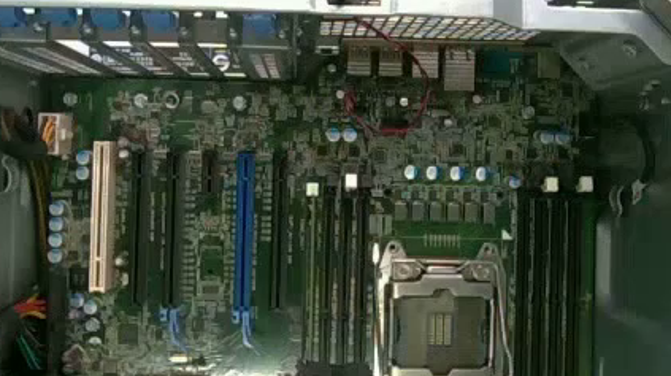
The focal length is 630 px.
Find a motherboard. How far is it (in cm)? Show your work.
Position in the image: (378, 213)
Edge pixels: (51, 266), (590, 240)
Apparent size = √((590 - 51)² + (266 - 240)²) = 540 px
Actual size ≈ 31.8 cm
Depth = focal length × actual size / apparent size = 630 × 31.8 / 540 = 37.1 cm
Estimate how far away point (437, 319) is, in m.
0.365
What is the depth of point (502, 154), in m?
0.371
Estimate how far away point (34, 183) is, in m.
0.358
